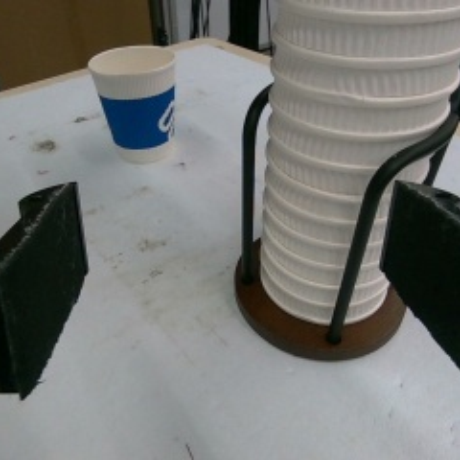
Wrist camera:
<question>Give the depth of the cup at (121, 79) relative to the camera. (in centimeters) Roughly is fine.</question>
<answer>Roughly 35 cm.</answer>
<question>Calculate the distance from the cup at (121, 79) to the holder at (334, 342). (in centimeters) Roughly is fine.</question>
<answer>Roughly 26 cm.</answer>
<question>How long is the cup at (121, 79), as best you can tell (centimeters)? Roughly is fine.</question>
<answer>Roughly 11 cm.</answer>
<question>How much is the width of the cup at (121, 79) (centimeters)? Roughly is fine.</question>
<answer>Roughly 6 cm.</answer>
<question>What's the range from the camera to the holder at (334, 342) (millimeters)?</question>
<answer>Roughly 227 mm.</answer>
